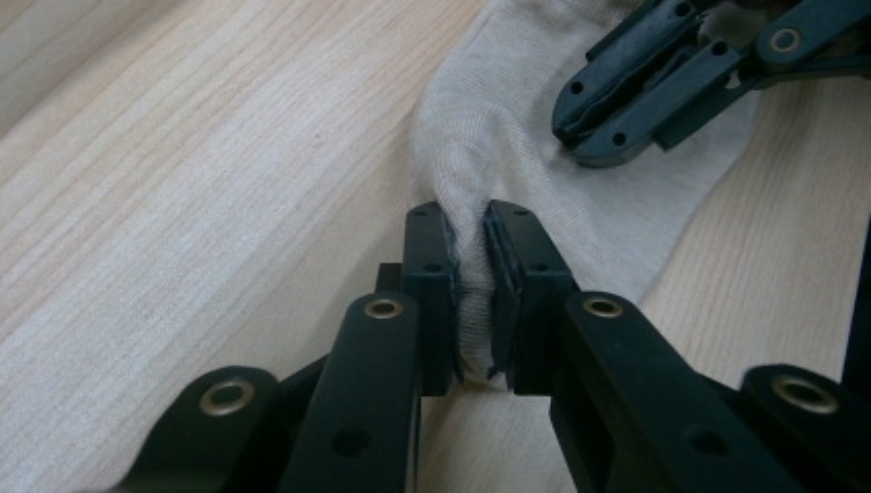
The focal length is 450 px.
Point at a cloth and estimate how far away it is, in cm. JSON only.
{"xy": [487, 155], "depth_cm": 10.5}
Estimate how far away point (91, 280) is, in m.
0.100
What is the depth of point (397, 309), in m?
0.069
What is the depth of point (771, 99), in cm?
15.8
